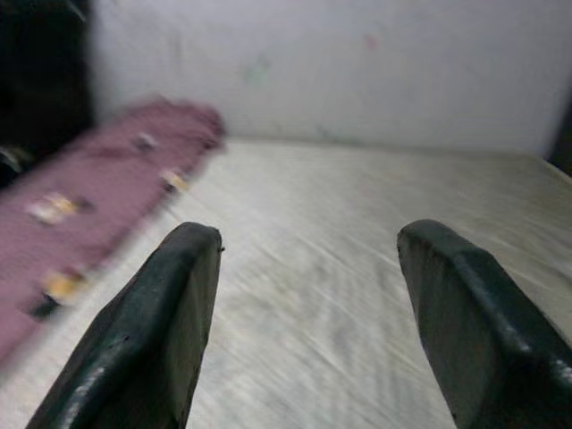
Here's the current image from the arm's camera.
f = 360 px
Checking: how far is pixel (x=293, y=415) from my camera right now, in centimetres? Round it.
48 cm
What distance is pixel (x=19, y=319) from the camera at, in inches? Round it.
23 in
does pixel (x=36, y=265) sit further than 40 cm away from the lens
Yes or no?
yes
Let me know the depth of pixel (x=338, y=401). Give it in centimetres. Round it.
49 cm
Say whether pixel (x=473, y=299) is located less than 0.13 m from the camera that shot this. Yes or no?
yes
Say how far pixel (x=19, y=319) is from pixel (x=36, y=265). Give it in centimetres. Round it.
16 cm
